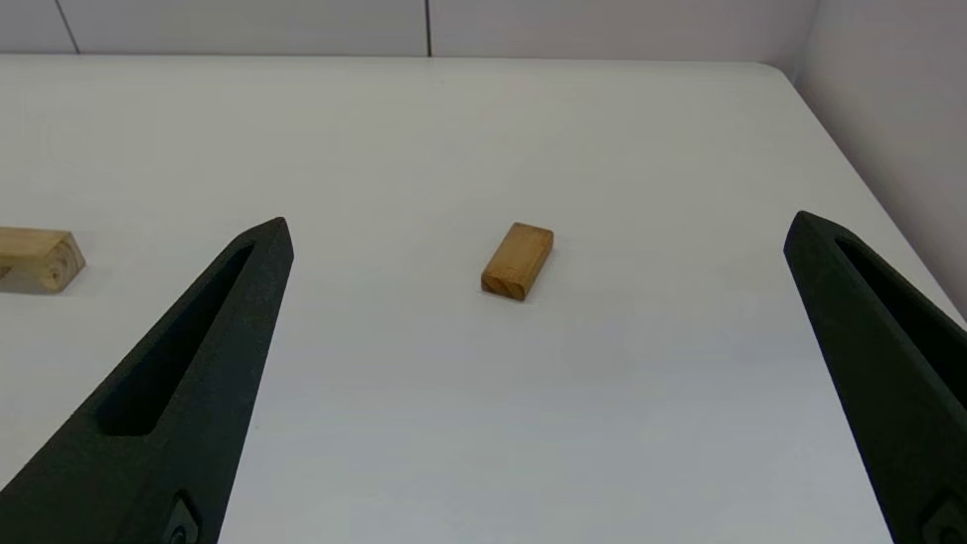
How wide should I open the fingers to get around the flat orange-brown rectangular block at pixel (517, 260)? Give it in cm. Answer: ~3.0 centimetres
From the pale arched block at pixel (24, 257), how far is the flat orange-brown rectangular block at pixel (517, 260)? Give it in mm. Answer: ~287 millimetres
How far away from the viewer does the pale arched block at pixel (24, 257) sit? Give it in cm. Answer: ~37.0 centimetres
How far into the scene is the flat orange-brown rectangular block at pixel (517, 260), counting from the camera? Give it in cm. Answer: ~37.7 centimetres
